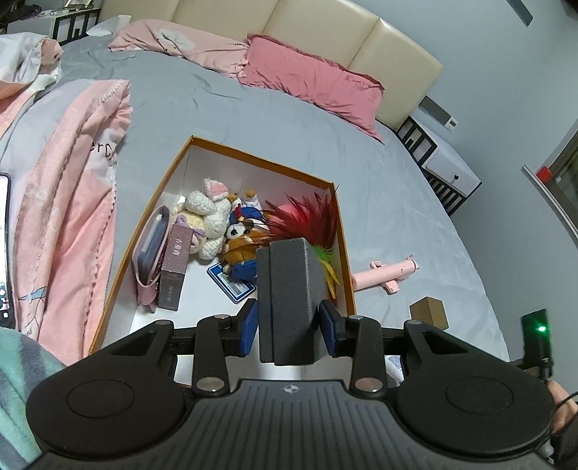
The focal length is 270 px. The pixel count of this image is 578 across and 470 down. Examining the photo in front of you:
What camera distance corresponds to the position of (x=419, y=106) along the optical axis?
1364mm

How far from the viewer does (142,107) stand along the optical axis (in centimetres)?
51.7

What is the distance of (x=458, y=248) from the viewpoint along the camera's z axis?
2.560 feet

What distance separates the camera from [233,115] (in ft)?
2.169

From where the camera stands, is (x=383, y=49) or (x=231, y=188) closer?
(x=231, y=188)

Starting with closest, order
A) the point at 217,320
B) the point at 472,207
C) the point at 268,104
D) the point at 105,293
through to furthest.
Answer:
the point at 217,320
the point at 105,293
the point at 268,104
the point at 472,207

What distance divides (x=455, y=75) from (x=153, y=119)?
1.634 m

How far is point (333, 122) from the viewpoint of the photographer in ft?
3.198

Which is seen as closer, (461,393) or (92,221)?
(461,393)

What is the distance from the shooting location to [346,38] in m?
1.031

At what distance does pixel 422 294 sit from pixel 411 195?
0.450m

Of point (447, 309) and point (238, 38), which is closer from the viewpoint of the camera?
point (447, 309)

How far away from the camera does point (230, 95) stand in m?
0.738

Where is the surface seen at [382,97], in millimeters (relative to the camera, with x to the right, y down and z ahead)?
(504, -789, 1255)

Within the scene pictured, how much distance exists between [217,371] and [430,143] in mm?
1480

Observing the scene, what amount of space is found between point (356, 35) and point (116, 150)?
4.054 feet

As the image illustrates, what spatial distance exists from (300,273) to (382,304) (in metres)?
0.346

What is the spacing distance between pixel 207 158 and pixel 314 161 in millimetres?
385

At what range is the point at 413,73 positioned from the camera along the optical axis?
114.0cm

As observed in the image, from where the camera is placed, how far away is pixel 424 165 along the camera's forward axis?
4.070 feet

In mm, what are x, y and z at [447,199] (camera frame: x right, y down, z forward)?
(981, -264, 1458)

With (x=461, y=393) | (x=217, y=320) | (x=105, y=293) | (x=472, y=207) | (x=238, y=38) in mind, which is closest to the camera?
(x=461, y=393)

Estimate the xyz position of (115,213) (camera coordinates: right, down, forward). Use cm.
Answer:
(-24.8, -4.0, 32.3)
